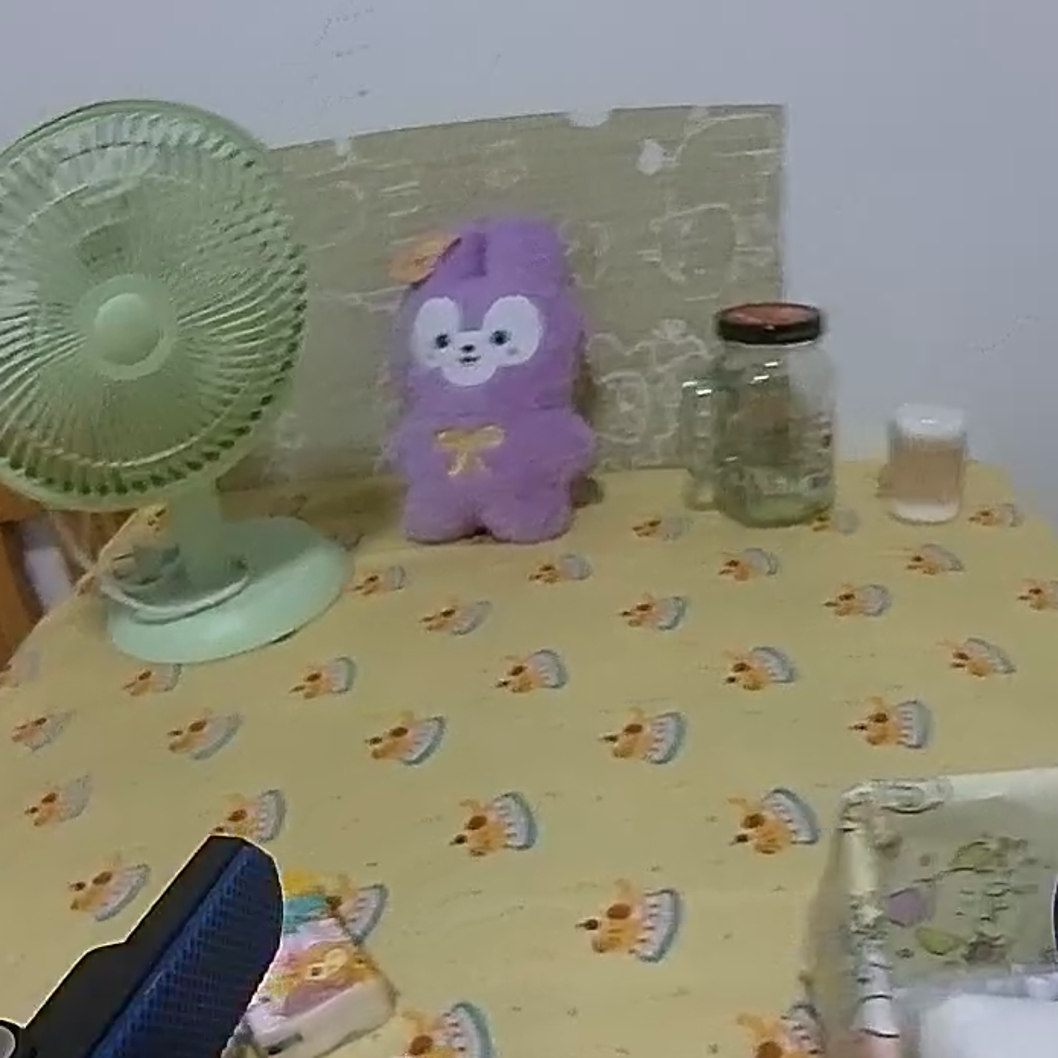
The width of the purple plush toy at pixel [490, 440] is 11.8 cm.
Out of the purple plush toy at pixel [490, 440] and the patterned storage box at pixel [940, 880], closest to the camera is the patterned storage box.
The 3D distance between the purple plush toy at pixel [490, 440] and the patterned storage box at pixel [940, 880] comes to 43.1 cm.
